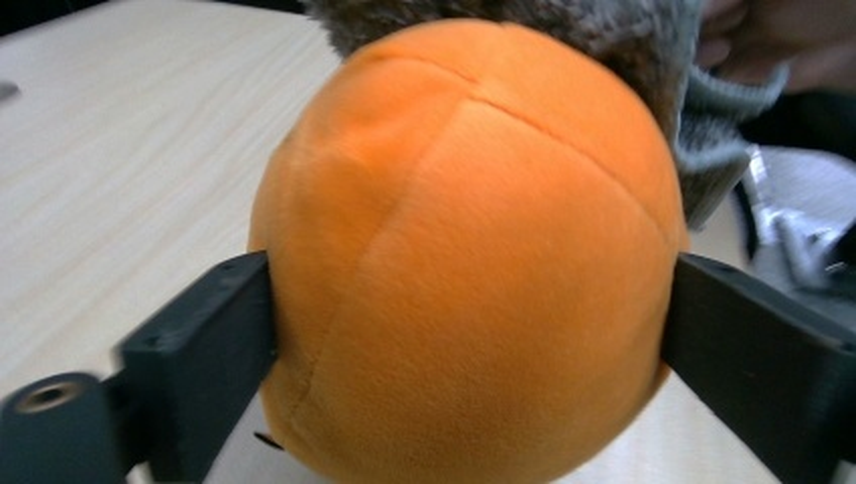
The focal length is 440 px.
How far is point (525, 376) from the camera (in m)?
0.069
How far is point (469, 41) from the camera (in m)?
0.075
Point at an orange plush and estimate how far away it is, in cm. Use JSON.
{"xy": [467, 218], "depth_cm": 6.4}
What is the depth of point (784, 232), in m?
1.226
